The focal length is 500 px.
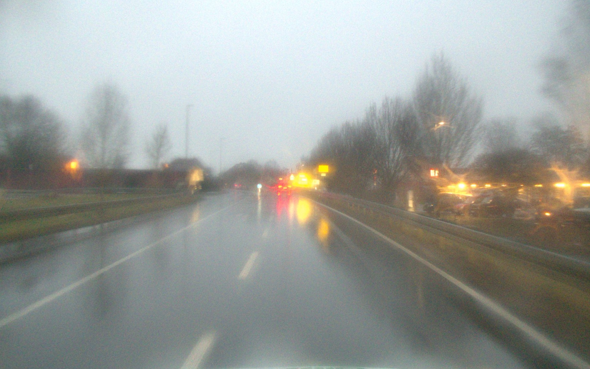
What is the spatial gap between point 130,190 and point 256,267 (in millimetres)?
50768

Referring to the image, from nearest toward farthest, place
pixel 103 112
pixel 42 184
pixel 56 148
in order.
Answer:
pixel 103 112
pixel 56 148
pixel 42 184

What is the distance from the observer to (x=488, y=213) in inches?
1615

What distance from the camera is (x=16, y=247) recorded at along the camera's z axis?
12.9m

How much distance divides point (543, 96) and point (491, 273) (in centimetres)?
406

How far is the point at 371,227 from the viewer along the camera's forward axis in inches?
667

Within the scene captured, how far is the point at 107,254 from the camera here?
102ft

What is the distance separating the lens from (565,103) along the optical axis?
33.5 ft

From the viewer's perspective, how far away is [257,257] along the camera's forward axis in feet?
33.4

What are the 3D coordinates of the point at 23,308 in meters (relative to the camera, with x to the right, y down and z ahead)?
(-3.20, 1.39, 5.95)

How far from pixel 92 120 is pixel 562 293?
29.7 meters

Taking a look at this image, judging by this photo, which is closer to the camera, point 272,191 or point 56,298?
point 56,298

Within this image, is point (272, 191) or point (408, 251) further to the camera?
point (272, 191)

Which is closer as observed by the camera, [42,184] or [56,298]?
[56,298]

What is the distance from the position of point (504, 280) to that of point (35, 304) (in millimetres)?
6789

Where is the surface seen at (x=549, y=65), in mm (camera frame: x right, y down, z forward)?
(5194, -2307, 10163)

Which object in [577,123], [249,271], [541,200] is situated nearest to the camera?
[249,271]

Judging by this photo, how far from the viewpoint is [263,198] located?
6961 cm

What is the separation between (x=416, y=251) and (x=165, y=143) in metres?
38.1

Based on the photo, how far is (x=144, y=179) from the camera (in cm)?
6704

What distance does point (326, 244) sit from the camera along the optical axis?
48321 mm

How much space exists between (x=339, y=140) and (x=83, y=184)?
38.1m

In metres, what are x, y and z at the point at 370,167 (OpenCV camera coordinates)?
(5.04, -1.05, 33.28)
